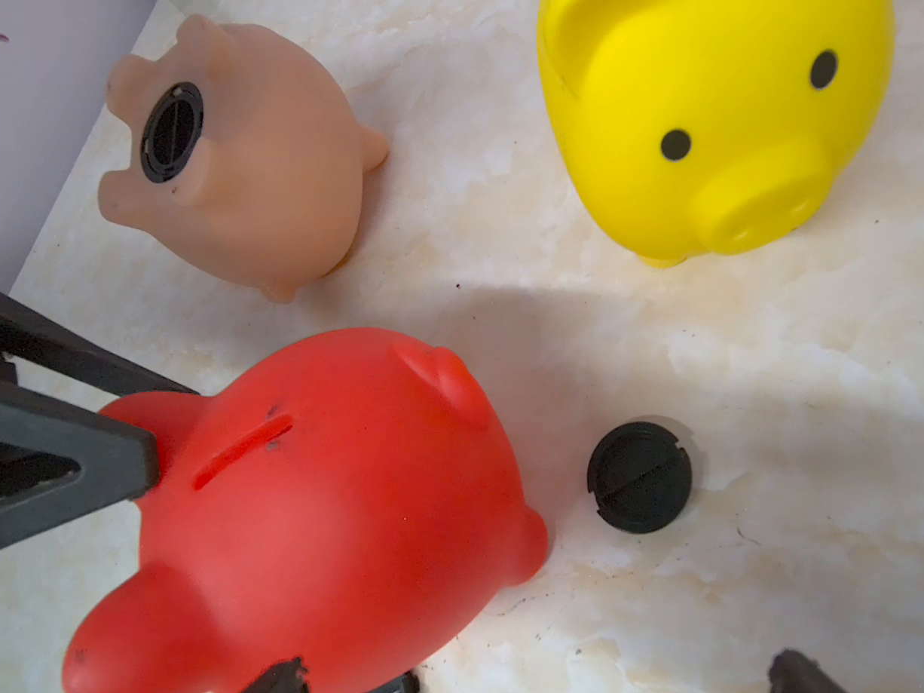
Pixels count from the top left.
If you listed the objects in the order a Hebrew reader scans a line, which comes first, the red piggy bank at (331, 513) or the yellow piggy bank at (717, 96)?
The yellow piggy bank.
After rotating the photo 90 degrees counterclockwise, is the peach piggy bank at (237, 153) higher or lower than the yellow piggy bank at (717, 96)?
Lower.
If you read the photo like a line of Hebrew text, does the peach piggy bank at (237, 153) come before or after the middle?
After.
